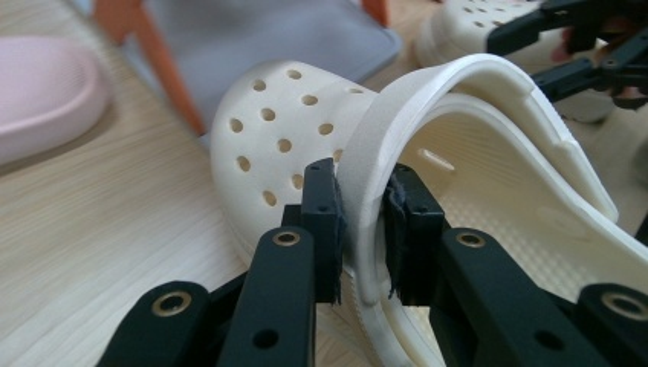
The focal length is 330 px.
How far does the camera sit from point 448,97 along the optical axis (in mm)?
114

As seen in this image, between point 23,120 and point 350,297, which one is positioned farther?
point 23,120

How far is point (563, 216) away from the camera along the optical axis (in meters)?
0.150

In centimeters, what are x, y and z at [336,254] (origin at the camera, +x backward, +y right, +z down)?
(-7.8, 0.3, 1.7)

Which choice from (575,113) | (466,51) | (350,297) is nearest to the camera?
(350,297)

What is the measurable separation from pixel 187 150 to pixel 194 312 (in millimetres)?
220

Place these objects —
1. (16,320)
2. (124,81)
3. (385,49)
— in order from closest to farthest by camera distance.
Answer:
(16,320) < (124,81) < (385,49)

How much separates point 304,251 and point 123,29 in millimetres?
258

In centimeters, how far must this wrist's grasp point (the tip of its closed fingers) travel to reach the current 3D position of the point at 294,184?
4.6

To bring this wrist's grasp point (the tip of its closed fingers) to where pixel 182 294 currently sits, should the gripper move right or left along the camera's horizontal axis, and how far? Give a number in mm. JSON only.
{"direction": "left", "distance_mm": 35}

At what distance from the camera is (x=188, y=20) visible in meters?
0.303

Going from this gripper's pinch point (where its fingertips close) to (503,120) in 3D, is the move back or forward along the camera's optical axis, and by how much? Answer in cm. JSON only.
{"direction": "forward", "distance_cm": 2.0}

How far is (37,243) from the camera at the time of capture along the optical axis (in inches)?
8.00

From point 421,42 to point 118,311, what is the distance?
0.349 metres

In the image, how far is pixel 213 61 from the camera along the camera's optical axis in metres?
0.288

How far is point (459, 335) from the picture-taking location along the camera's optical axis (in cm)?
6.6

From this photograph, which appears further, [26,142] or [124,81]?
[124,81]

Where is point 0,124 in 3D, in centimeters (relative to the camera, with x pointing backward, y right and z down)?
(-20.4, -20.0, -3.7)

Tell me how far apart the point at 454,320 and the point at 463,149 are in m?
0.110

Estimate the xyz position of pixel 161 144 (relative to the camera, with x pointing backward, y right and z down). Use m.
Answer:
(-0.251, -0.124, -0.030)

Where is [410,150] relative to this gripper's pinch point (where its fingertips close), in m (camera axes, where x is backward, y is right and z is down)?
(-0.064, 0.036, -0.019)

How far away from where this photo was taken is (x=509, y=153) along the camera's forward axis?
14.2cm

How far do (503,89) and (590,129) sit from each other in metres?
0.367

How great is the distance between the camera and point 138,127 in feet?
0.830

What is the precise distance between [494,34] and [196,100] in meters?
0.231

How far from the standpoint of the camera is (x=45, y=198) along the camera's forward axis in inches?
8.48

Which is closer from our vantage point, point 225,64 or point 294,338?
point 294,338
